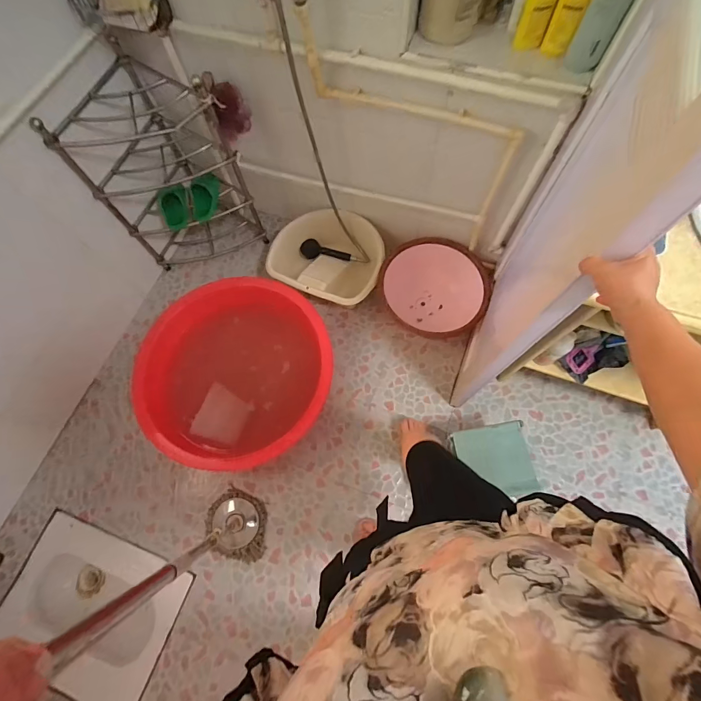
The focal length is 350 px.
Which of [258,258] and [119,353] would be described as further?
[258,258]

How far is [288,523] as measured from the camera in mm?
1161

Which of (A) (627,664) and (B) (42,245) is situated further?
(B) (42,245)

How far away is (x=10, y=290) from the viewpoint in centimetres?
108.0

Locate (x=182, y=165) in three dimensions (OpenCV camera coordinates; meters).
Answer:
(-0.686, -0.753, 1.430)

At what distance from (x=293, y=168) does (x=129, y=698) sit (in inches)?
71.26

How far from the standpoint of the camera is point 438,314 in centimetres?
140.3

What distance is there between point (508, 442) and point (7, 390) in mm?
1574

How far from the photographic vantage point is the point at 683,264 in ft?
2.004

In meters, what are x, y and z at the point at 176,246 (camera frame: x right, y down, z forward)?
(-0.749, -0.446, 1.510)

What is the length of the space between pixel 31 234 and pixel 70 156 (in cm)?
27.0

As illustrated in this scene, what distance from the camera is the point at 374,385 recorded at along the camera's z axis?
133.5 cm

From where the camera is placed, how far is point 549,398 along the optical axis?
1.305 metres

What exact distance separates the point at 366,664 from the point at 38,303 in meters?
1.465

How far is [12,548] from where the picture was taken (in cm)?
109.1

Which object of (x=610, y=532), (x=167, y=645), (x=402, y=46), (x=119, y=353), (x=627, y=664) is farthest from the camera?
(x=119, y=353)

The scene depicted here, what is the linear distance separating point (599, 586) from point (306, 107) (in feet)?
4.105

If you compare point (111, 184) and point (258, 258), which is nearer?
point (111, 184)

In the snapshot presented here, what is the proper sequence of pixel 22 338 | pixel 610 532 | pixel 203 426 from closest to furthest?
pixel 610 532 → pixel 22 338 → pixel 203 426

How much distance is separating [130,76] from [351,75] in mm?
776

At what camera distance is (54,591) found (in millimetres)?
1105

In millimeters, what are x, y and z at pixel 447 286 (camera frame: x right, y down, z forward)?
(384, -253, 1390)

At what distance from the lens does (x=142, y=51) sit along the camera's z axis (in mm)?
1069
